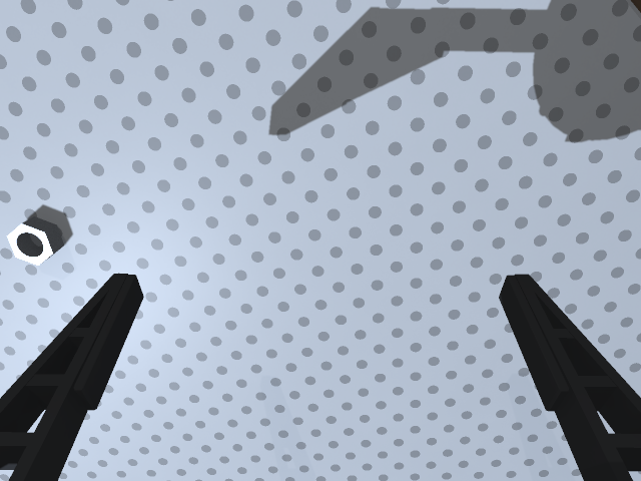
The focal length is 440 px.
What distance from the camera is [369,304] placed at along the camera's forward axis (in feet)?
0.635

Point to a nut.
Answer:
[29,247]

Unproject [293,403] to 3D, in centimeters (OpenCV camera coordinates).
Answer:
(-1.3, 7.9, 21.7)

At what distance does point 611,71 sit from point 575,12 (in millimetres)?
25

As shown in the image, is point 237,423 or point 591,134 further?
point 237,423

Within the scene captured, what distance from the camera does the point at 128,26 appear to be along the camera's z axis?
0.153m

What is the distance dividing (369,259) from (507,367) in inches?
3.34

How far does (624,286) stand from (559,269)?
29 millimetres

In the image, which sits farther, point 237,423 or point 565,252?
point 237,423

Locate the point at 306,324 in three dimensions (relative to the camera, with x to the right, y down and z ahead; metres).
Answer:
(-0.006, 0.037, 0.198)

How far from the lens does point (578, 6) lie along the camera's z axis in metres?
0.147

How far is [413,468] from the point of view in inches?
9.10

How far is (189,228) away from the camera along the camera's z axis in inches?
7.17

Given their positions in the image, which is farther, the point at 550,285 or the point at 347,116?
the point at 550,285

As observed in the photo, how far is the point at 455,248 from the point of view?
0.597 ft

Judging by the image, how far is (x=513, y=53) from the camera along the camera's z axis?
15.3 cm

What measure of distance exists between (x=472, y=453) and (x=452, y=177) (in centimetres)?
14.5

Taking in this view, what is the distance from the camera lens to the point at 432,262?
7.27 inches
